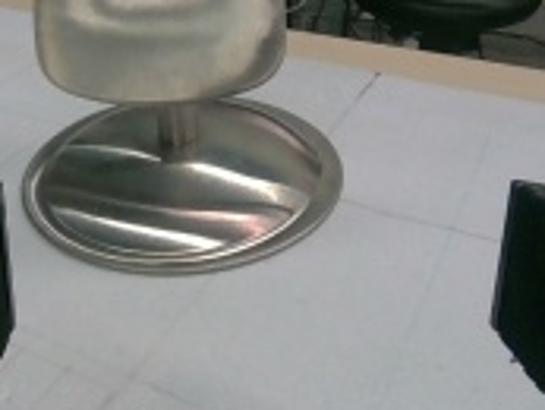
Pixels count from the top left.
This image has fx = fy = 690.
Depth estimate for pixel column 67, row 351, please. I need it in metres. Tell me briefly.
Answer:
From where the picture was taken, pixel column 67, row 351 is about 0.229m away.
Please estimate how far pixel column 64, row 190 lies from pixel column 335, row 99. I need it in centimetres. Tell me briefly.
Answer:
From pixel column 64, row 190 to pixel column 335, row 99 it is 16.1cm.
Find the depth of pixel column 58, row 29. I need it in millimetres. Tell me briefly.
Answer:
In this image, the depth of pixel column 58, row 29 is roughly 211mm.
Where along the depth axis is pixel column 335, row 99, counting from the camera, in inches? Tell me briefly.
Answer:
The distance between the lens and pixel column 335, row 99 is 15.1in.
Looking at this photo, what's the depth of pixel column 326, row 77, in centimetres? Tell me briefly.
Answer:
The z-distance from the camera to pixel column 326, row 77 is 40.7cm.
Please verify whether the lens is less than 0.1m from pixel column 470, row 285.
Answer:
Nope.
